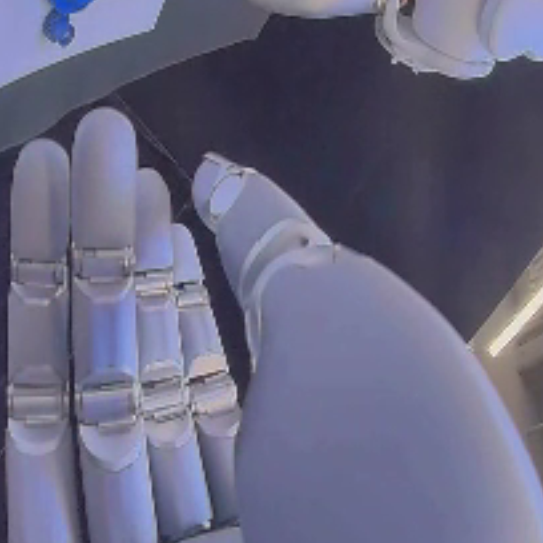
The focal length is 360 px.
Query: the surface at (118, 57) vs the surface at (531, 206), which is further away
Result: surface at (531, 206)
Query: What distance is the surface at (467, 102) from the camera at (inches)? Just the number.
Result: 37.1
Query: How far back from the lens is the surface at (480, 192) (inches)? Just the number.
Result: 40.7
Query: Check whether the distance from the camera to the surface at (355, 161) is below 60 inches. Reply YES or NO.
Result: YES
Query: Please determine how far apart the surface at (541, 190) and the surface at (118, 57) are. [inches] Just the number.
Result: 49.7
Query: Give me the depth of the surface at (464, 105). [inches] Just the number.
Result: 37.2
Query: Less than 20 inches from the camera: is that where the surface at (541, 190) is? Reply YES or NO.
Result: NO
